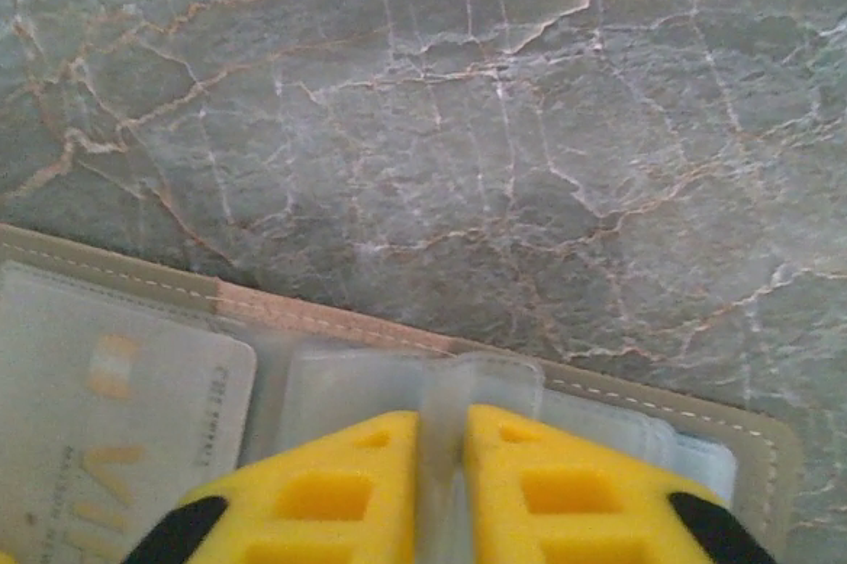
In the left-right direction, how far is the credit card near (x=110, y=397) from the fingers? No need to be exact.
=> left by 6 centimeters
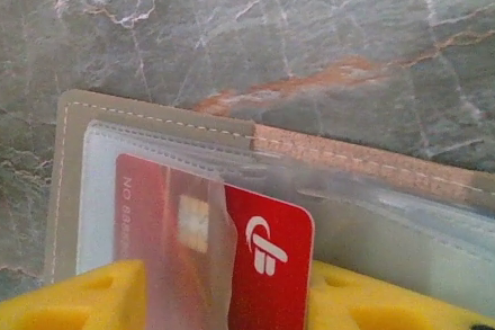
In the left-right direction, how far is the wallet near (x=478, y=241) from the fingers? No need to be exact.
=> right by 5 centimeters
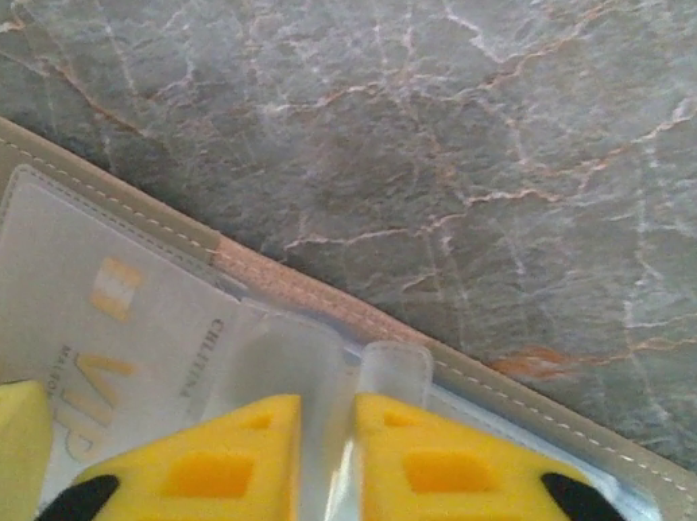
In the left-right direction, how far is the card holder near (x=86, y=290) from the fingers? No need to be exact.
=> left by 5 centimeters
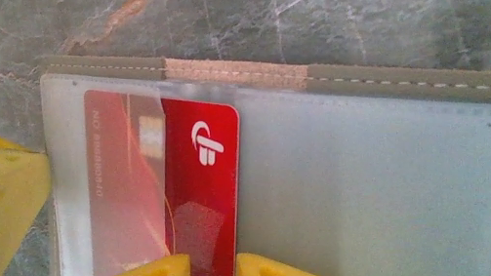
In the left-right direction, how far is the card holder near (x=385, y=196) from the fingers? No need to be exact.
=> right by 3 centimeters
